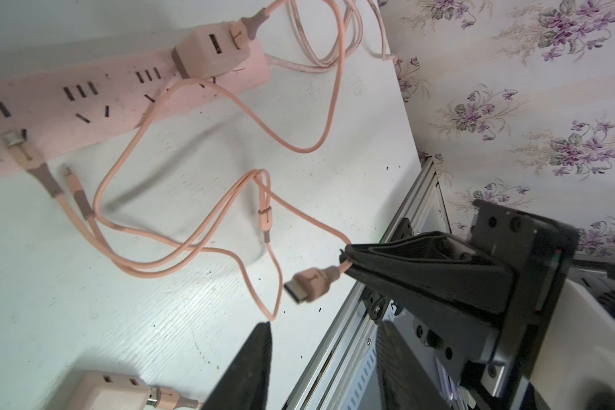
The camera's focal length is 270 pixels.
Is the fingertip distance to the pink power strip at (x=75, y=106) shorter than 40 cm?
yes
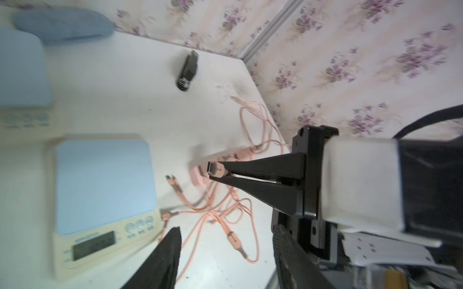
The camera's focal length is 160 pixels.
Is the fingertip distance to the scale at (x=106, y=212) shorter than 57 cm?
yes
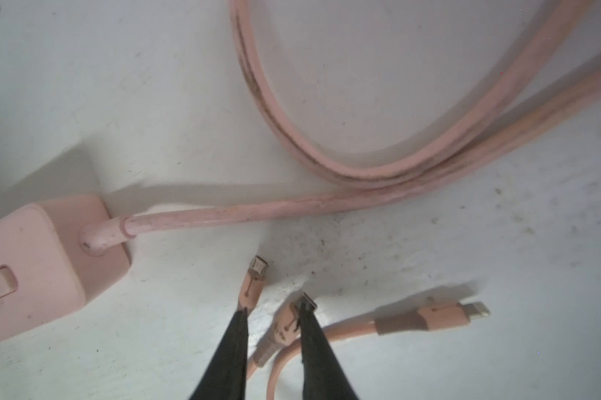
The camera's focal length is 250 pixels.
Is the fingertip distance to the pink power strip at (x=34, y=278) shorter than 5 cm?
no
